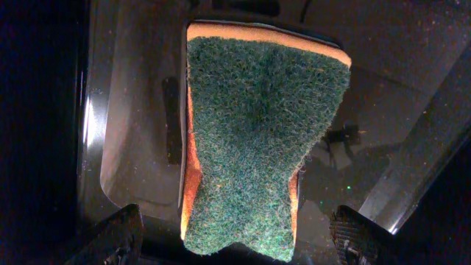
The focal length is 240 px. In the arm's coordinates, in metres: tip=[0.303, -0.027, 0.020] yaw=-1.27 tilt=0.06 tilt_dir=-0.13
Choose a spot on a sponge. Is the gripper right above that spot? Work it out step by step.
Sponge: at (268, 77)
Where the gripper would land: (235, 202)
Gap right in the image ≈ 0.011 m
Gap up in the image ≈ 0.053 m
Image right, in the arm's axes = (cos(yaw), sin(yaw)) = (cos(-1.27), sin(-1.27)) = (0.296, -0.955)
Image up, in the arm's axes = (-sin(yaw), cos(yaw)) = (0.955, 0.296)
Move = gap right × image right + gap up × image up = 0.011 × (0.296, -0.955) + 0.053 × (0.955, 0.296) = (0.054, 0.005) m
New position = tip + move = (0.303, -0.027) + (0.054, 0.005) = (0.357, -0.022) m
Length of the move = √(0.054² + 0.005²) = 0.054 m
Lined up (within 0.02 m)? 0.054 ≥ 0.02, so no
